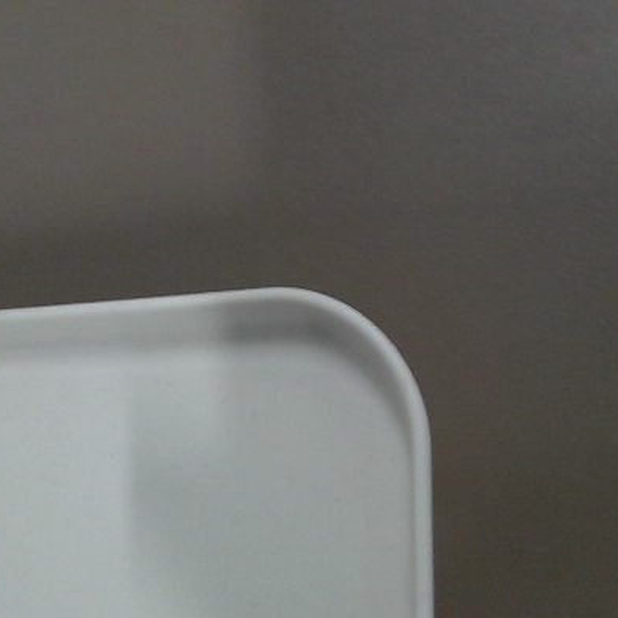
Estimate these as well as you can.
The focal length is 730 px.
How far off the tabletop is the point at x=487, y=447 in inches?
0.0 inches
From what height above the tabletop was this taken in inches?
9.6 inches
